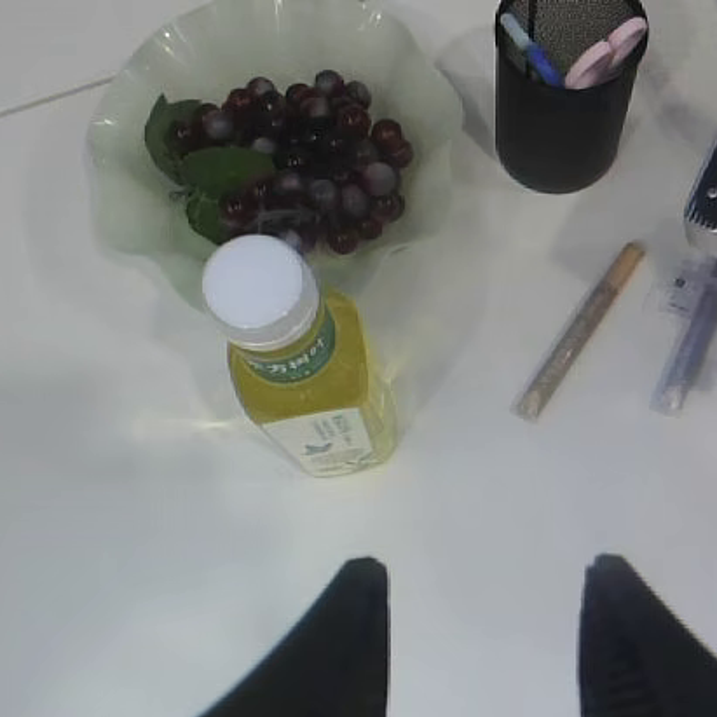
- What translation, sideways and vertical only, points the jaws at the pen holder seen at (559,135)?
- Right by 4.7 centimeters / up by 3.3 centimeters.
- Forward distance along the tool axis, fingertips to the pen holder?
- About 40.7 centimeters.
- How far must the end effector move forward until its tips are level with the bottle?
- About 23.6 centimeters.
